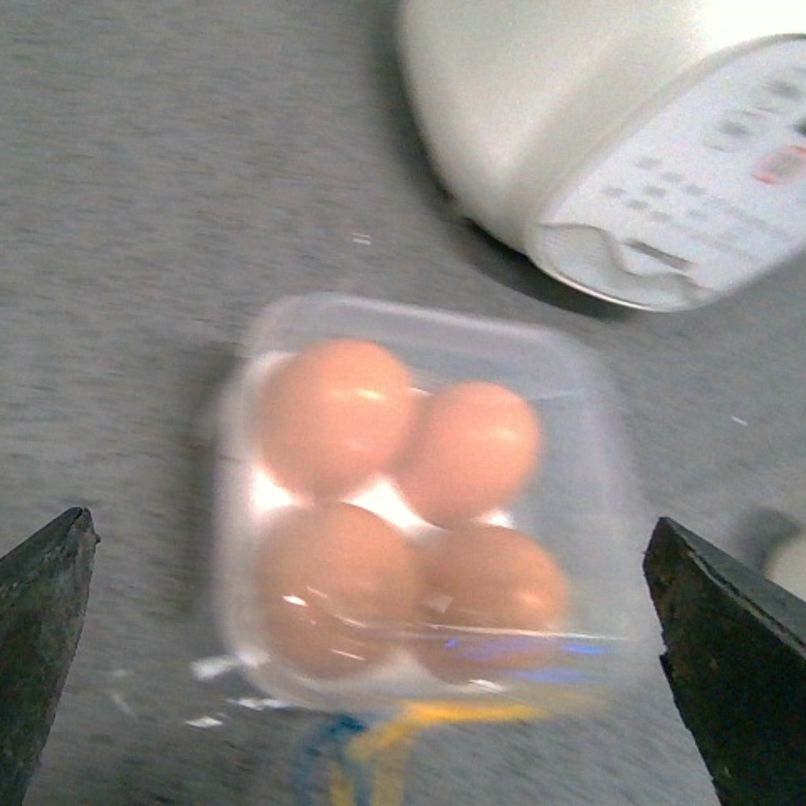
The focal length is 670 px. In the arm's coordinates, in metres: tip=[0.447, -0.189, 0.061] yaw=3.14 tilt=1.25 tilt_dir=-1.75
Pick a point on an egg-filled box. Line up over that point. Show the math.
Egg-filled box: pixel (425, 541)
Going straight down, the gripper lands at: (164, 703)
Gap right in the image ≈ 0.046 m
Gap up in the image ≈ 0.032 m
Image right, in the arm's axes = (cos(yaw), sin(yaw)) = (cos(3.14), sin(3.14)) = (-1.000, 0.002)
Image up, in the arm's axes = (-sin(yaw), cos(yaw)) = (-0.002, -1.000)
Move = gap right · image right + gap up · image up = 0.046 · (-1.000, 0.002) + 0.032 · (-0.002, -1.000) = (-0.046, -0.032) m
Goal = tip + move = (0.447, -0.189) + (-0.046, -0.032) = (0.401, -0.221) m
Length of the move = √((-0.046)² + (-0.032)²) = 0.056 m
Lined up already (within 0.02 m)? 0.056 ≥ 0.02, so no
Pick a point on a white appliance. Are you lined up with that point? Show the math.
White appliance: pixel (645, 143)
Going straight down, the gripper lands at: (164, 703)
Gap right in the image ≈ 0.117 m
Gap up in the image ≈ 0.182 m
Image right, in the arm's axes = (cos(yaw), sin(yaw)) = (cos(3.14), sin(3.14)) = (-1.000, 0.002)
Image up, in the arm's axes = (-sin(yaw), cos(yaw)) = (-0.002, -1.000)
Move = gap right · image right + gap up · image up = 0.117 · (-1.000, 0.002) + 0.182 · (-0.002, -1.000) = (-0.117, -0.182) m
Goal = tip + move = (0.447, -0.189) + (-0.117, -0.182) = (0.330, -0.371) m
Length of the move = √((-0.117)² + (-0.182)²) = 0.216 m
Lined up (within 0.02 m)? 0.216 ≥ 0.02, so no
